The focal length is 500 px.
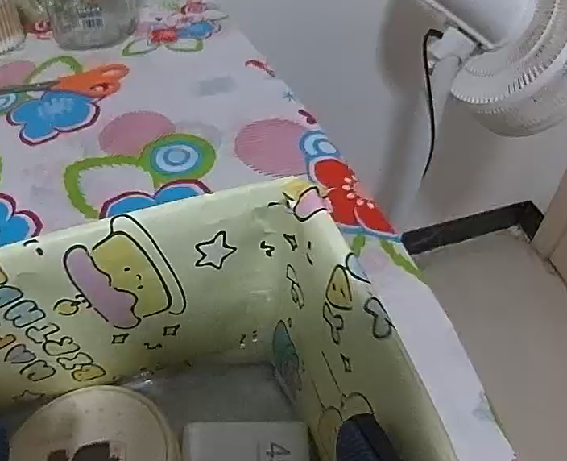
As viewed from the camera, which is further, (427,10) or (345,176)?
(427,10)

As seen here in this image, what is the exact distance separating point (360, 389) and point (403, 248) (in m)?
0.154

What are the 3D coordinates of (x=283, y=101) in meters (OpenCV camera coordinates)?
(0.003, -0.096, 0.364)

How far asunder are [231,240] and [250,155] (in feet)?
0.553

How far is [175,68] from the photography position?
1.300 ft

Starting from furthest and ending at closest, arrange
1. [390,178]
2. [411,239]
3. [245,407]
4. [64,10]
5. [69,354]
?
[411,239]
[390,178]
[64,10]
[245,407]
[69,354]

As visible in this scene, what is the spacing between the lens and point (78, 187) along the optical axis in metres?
0.293

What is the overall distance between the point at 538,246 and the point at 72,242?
136.0 cm

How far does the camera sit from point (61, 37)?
0.418 metres

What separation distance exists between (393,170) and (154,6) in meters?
0.569

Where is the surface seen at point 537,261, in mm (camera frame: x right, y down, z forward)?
(708, 63, 1241)

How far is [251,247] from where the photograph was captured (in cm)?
16.4

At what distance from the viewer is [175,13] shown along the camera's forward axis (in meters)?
0.482

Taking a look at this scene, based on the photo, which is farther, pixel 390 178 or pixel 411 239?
pixel 411 239

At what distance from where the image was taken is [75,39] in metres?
0.415

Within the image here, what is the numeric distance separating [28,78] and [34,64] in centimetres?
2.8

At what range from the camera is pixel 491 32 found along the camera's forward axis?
54.0 centimetres

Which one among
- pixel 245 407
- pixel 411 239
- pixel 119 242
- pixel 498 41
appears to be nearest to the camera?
pixel 119 242

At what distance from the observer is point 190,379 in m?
0.196

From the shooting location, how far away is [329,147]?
32.8cm

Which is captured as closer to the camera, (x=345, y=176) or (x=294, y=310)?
(x=294, y=310)

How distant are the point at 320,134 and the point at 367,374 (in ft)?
0.782

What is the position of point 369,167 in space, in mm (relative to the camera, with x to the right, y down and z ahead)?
(160, -117, 903)
